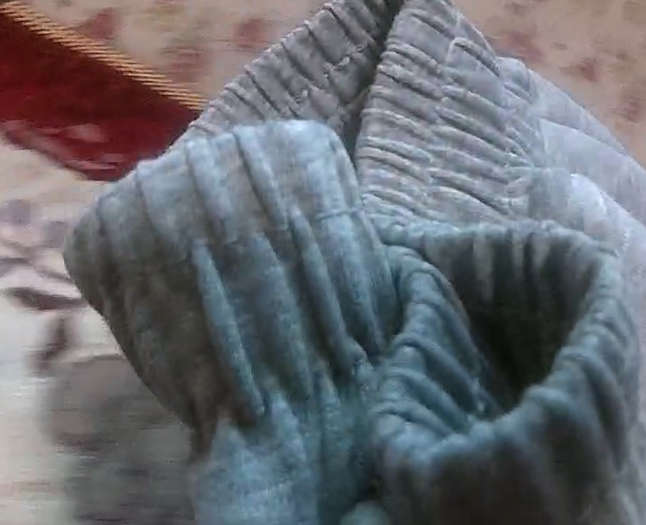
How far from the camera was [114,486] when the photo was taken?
0.189 metres

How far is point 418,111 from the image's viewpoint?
0.329 ft

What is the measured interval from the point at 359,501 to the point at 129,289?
4.6 centimetres

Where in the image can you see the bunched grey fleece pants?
[427,453]

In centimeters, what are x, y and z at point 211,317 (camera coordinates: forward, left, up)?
(7.7, 1.6, -0.7)

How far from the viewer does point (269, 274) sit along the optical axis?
0.258 feet

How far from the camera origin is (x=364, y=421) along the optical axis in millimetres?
76

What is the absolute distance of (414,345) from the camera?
7.7 centimetres

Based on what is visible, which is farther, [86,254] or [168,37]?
[168,37]

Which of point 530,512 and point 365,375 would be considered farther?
point 365,375

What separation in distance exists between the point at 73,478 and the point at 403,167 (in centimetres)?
16.9

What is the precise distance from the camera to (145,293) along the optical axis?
80 millimetres

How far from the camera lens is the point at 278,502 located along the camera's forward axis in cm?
7.0

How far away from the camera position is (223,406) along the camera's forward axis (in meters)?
0.077

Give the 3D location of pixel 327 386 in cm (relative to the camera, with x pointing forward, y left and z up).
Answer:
(7.8, 0.0, -1.8)

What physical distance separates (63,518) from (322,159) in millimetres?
167

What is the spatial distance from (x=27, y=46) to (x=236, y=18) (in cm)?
16.0

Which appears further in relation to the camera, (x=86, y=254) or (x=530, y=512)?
(x=86, y=254)
